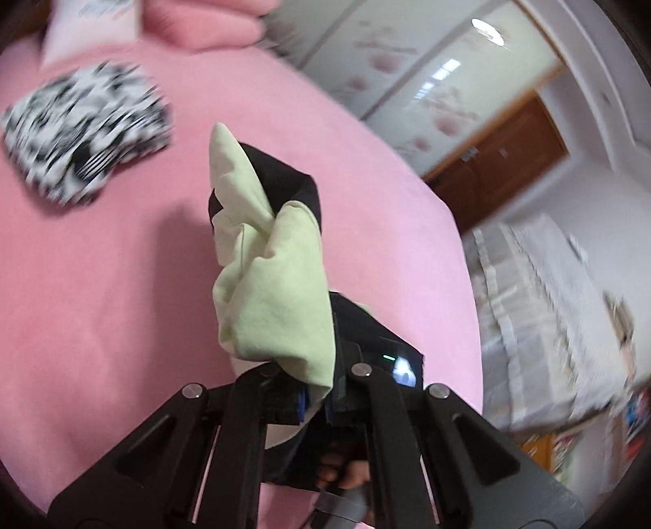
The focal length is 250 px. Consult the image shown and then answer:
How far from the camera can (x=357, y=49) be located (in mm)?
1706

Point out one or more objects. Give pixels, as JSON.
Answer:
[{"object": "folded black-and-white patterned garment", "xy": [81, 134]}, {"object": "wooden door", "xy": [500, 162]}, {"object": "pink bed", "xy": [101, 285]}]

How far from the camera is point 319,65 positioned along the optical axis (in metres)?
1.868

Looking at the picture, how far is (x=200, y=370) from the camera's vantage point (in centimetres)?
29.4

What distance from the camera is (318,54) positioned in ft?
5.869

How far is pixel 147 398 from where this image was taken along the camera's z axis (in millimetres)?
229

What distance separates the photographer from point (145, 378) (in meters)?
0.242

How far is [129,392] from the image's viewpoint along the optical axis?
220 millimetres

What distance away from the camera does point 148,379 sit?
0.244 metres
